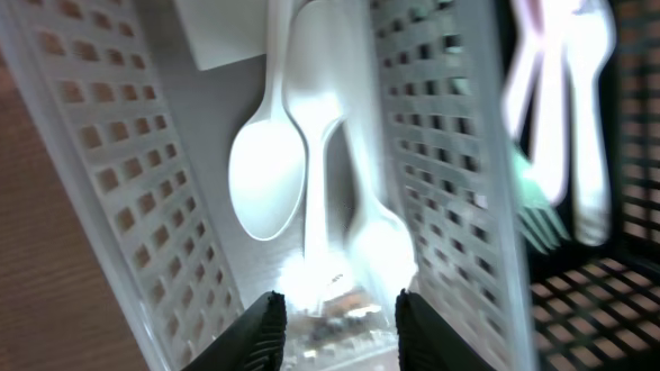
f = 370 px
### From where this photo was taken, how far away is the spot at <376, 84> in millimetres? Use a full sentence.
From where the picture was taken, the spot at <376, 84> is about 187 mm away.

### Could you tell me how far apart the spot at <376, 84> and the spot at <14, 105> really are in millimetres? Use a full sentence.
The spot at <376, 84> and the spot at <14, 105> are 172 mm apart.

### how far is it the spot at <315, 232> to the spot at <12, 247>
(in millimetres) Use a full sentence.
In the real scene, the spot at <315, 232> and the spot at <12, 247> are separated by 152 mm, point to point.

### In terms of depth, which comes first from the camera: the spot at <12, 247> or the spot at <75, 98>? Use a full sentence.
Comparing the spot at <12, 247> and the spot at <75, 98>, the smaller distance from the camera belongs to the spot at <75, 98>.

